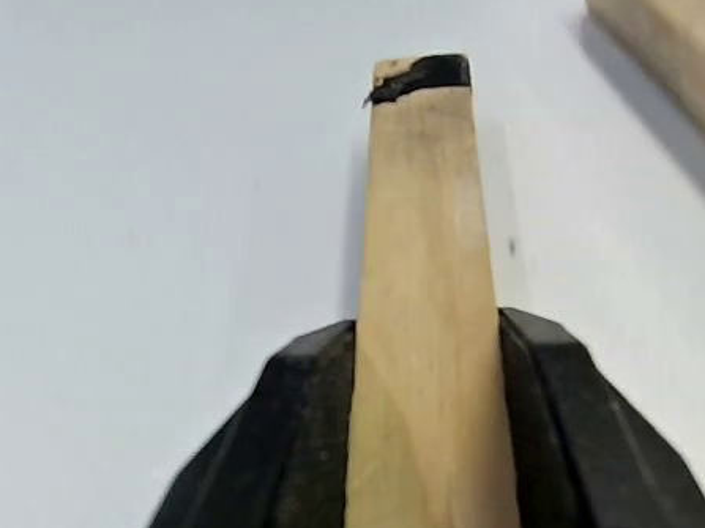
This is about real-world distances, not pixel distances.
est. distance the point at (368, 232) to the point at (510, 399) = 4.9 cm
est. distance the point at (674, 37) to the point at (373, 501) = 15.8 cm
est. distance the point at (396, 301) to the point at (437, 169) = 3.8 cm
lens-to-point at (510, 399) distance = 7.8 cm
depth of the point at (368, 232) = 10.9 cm
proximity winner the point at (443, 87) vs the point at (373, 501) = The point at (373, 501)
less depth (the point at (674, 37) vs the point at (437, 169)) = The point at (437, 169)
the point at (396, 301) observed depth = 9.6 cm
